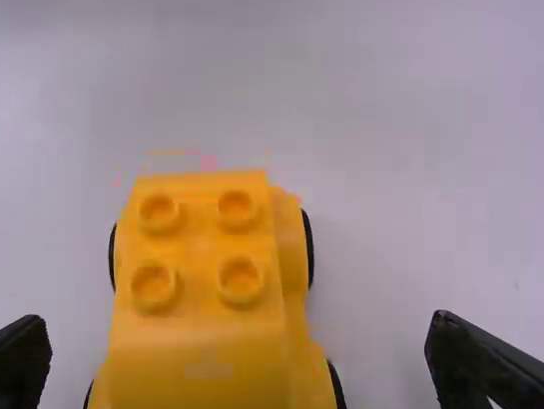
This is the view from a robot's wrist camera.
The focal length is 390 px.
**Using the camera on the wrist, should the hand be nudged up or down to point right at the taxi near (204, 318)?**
up

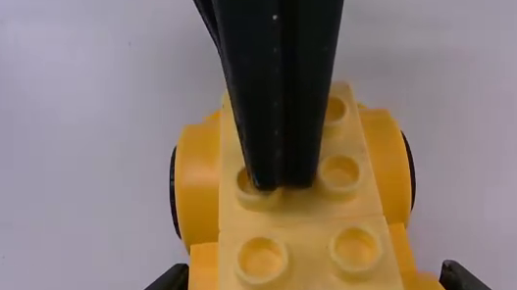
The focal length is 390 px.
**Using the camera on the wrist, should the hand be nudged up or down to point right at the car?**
up

